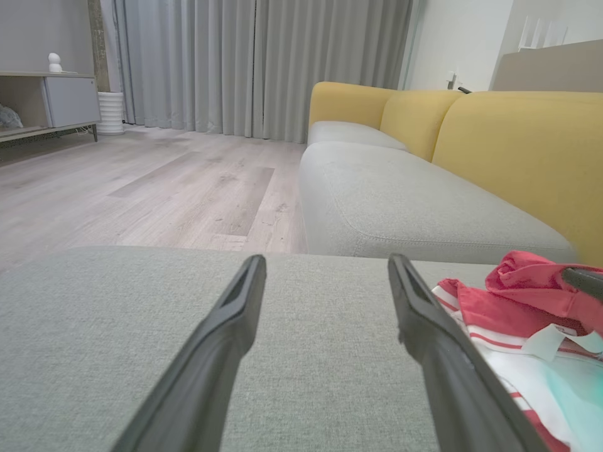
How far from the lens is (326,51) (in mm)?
3251

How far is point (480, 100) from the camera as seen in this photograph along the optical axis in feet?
4.034

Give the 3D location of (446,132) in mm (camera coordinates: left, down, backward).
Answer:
(-699, -455, -1446)

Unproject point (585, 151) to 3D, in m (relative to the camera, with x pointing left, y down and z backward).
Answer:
(-0.689, -0.183, -0.682)

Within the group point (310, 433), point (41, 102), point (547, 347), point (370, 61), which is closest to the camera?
point (310, 433)

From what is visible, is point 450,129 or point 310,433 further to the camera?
point 450,129

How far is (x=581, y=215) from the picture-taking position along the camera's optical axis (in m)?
0.667

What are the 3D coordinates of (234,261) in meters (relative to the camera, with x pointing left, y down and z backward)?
(0.081, 0.043, -0.380)

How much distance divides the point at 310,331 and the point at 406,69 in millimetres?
3507

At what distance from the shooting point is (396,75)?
332.1cm

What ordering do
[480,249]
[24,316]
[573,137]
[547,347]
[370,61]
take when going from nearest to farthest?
1. [547,347]
2. [24,316]
3. [480,249]
4. [573,137]
5. [370,61]

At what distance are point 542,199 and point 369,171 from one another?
48.7 cm

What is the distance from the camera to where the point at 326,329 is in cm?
25.9

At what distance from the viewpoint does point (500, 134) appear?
102.1 centimetres

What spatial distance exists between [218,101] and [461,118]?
2.809 metres

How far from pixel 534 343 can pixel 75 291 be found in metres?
0.403

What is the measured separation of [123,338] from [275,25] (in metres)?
3.607

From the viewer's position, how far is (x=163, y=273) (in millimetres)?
340

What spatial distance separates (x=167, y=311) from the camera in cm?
27.6

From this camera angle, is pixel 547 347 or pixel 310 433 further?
pixel 547 347

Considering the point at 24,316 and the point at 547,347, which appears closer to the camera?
the point at 547,347

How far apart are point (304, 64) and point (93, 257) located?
3.423 metres

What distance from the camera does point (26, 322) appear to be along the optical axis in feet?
0.845
